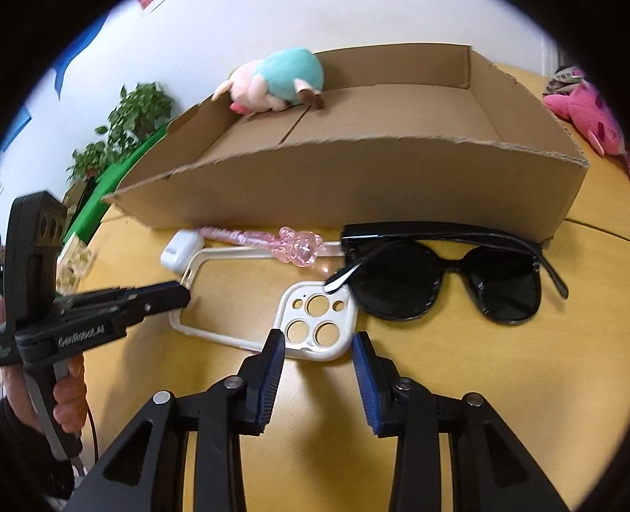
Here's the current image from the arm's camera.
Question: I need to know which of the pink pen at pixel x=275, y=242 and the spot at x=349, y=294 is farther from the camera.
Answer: pink pen at pixel x=275, y=242

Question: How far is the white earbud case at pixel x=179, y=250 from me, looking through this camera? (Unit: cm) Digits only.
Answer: 19.3

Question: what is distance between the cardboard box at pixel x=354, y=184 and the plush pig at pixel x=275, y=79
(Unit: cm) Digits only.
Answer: 28.4

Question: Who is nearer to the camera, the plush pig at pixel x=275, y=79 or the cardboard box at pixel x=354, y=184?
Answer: cardboard box

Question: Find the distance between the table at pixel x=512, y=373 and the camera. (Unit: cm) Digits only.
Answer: 9.0

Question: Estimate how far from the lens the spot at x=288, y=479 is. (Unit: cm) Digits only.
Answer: 9.6

